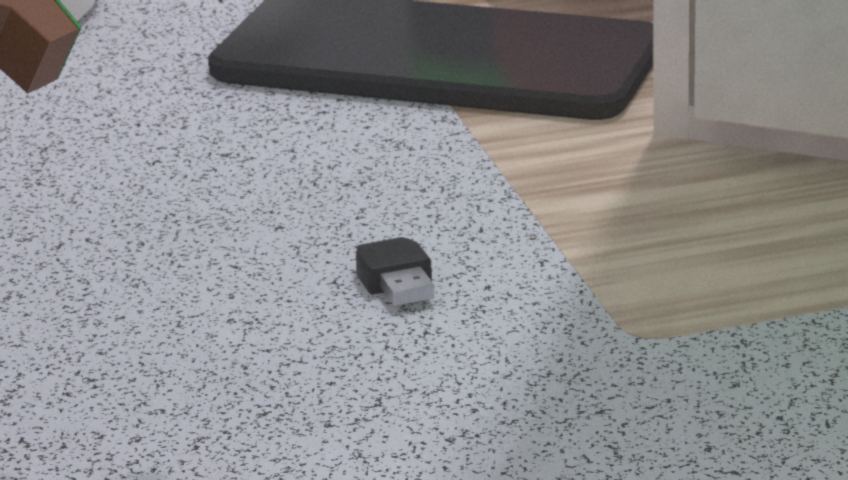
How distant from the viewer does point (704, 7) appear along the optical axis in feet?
2.653

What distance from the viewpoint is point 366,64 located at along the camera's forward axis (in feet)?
2.904

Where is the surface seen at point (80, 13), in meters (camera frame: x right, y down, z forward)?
(-0.120, -0.079, 0.943)

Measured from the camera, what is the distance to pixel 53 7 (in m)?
0.585

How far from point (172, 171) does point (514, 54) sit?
12.6cm

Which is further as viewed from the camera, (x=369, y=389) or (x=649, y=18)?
(x=649, y=18)

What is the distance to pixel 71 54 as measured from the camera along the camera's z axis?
3.032 ft

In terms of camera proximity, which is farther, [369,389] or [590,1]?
[590,1]

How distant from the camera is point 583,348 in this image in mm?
726

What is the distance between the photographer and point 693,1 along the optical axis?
0.827 metres

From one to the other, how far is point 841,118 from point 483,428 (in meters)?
0.180

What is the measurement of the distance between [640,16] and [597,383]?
25.6 centimetres

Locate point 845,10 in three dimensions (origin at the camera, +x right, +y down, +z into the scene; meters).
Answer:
(0.123, -0.067, 0.791)

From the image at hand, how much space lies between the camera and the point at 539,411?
69.7cm

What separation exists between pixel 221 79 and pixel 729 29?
180mm

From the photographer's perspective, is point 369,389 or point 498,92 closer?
point 369,389

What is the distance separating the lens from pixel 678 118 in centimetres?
84.1
